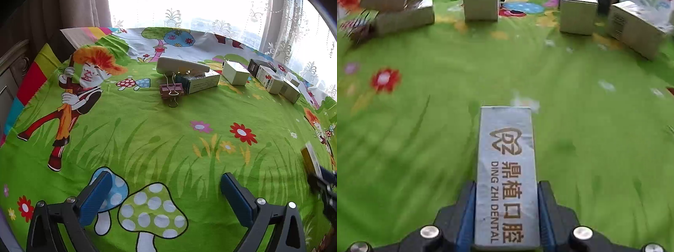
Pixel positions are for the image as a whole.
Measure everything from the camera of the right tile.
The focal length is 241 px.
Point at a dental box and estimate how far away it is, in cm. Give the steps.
Position in the image: (507, 171)
Edge pixels: (476, 178), (536, 178)
Size in pixels = 536 − 476 = 60 px
True size ≈ 2.8 cm
Distance from the camera = focal length × true size / size in pixels = 241 × 2.8 / 60 = 11.2 cm
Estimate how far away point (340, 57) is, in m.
0.23
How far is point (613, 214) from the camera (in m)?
0.12
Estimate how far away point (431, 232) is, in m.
0.07
